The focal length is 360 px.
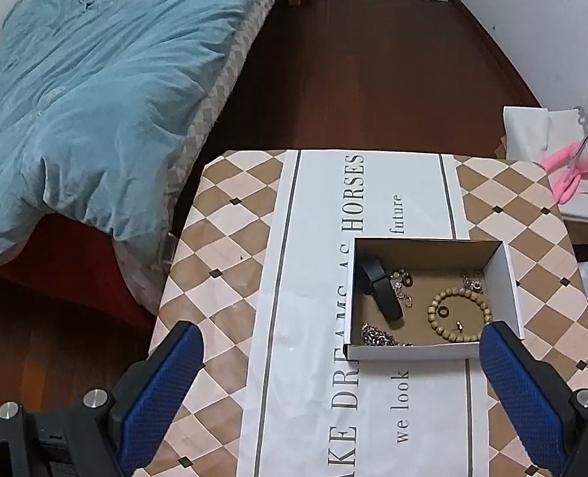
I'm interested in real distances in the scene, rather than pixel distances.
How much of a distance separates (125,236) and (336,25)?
72.11 inches

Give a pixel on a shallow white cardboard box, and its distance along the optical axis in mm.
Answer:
(509, 287), 326 mm

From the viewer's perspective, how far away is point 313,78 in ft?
4.76

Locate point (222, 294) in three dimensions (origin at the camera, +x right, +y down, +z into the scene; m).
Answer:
(-0.091, 0.071, 0.442)

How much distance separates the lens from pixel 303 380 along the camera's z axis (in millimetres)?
371

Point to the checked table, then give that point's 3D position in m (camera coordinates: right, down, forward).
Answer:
(221,235), at (-0.101, -0.004, 0.491)

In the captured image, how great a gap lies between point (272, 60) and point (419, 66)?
713mm

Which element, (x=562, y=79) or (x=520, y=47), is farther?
(x=520, y=47)

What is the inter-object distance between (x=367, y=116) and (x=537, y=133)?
24.91 inches

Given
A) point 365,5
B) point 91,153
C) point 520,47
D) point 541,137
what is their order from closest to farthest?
point 91,153 < point 541,137 < point 520,47 < point 365,5

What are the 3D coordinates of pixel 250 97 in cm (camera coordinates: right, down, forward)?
(-19.8, -59.2, 141.8)

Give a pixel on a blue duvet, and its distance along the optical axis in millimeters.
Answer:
[77,90], 471 millimeters

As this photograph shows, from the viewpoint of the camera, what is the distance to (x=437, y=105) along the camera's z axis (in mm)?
1273

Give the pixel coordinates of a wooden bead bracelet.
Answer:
[455, 316]

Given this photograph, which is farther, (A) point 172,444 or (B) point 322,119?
(B) point 322,119

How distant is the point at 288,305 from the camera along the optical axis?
0.42 metres

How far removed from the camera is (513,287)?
0.32m

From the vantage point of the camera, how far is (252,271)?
454 millimetres

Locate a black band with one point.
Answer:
(380,293)

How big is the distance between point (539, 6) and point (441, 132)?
710mm

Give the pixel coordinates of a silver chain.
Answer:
(377, 336)

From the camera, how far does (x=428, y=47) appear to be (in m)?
1.55

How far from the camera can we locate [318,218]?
48.6 cm
